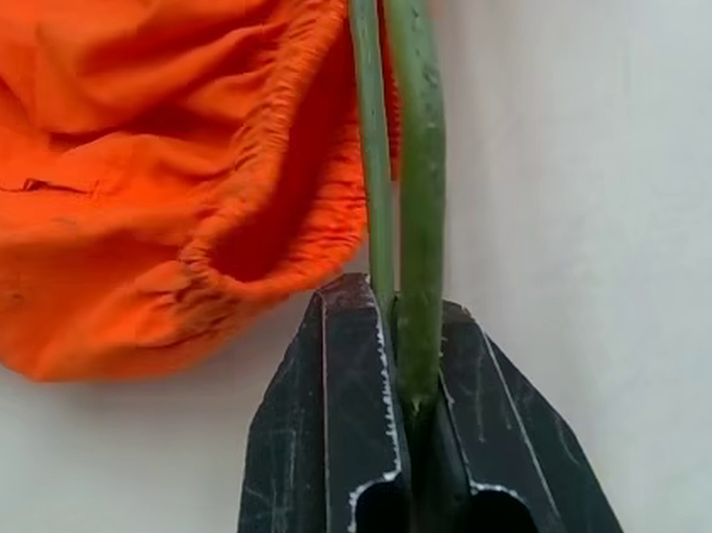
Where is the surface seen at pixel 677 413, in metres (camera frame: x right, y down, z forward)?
(0.066, 0.030, 0.140)

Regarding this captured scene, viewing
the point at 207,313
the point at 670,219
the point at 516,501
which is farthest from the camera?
the point at 670,219

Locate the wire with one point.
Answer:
[406,110]

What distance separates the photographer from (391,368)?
0.223 feet

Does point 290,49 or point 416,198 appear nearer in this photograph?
point 416,198

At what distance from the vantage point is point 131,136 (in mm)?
151

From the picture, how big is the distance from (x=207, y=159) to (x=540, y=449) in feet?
0.349

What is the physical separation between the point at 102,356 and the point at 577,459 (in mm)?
89

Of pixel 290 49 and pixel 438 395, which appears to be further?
pixel 290 49

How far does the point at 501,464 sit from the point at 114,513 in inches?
4.42

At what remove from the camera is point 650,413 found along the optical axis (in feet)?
0.459

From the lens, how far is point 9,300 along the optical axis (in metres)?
0.129

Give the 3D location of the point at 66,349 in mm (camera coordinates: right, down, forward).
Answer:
(-56, 16, 126)

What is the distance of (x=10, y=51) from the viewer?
0.564ft

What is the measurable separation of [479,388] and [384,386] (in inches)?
0.39

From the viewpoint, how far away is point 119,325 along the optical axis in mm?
121

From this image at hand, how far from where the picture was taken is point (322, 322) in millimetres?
74

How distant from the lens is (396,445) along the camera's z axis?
0.060m
